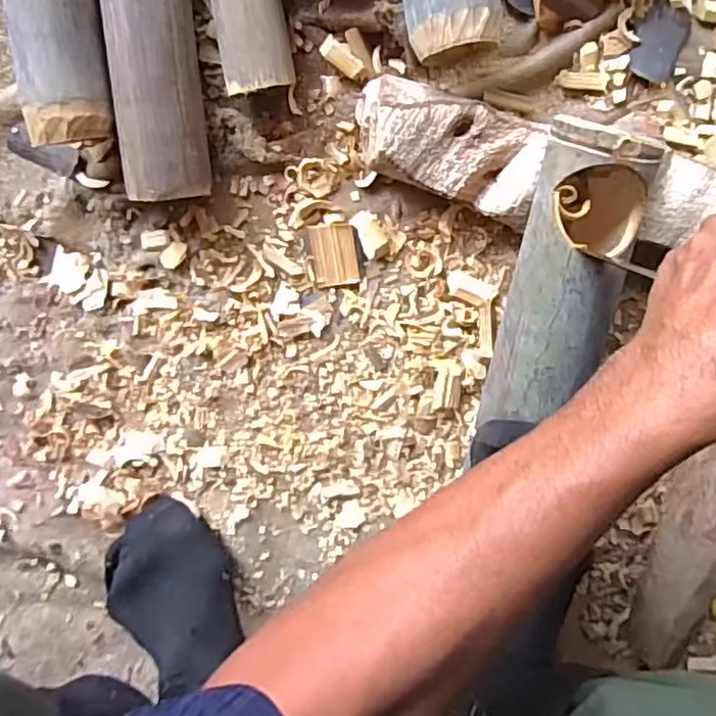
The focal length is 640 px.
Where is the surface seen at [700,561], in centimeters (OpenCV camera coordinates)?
(27.4, 15.3, 53.8)

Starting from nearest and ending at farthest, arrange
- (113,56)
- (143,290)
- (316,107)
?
(113,56) < (316,107) < (143,290)

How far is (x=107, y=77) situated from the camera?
438 millimetres

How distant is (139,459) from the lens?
0.584 metres

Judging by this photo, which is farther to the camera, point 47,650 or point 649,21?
point 47,650

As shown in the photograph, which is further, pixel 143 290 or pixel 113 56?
pixel 143 290

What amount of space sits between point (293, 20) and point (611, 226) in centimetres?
28.8

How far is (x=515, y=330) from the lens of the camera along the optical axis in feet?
1.486

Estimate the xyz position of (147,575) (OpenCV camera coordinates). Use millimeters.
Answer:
(-167, 164, 585)

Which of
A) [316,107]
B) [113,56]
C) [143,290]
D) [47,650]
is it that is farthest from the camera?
[47,650]

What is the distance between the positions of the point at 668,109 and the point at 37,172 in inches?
19.84

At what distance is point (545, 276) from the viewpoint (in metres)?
0.421

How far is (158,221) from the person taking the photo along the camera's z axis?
0.514 m

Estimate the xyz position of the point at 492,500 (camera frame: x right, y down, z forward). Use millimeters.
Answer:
(58, 56, 288)

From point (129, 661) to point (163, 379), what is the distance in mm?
262

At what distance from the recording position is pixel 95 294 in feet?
1.757

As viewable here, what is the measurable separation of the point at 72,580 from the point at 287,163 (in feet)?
1.340

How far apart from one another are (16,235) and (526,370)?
0.409 m

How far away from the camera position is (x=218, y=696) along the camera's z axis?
27.7 centimetres

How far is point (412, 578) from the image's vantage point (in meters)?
0.286

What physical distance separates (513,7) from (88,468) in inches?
20.30

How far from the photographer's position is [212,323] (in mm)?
539

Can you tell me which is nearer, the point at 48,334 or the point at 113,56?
the point at 113,56
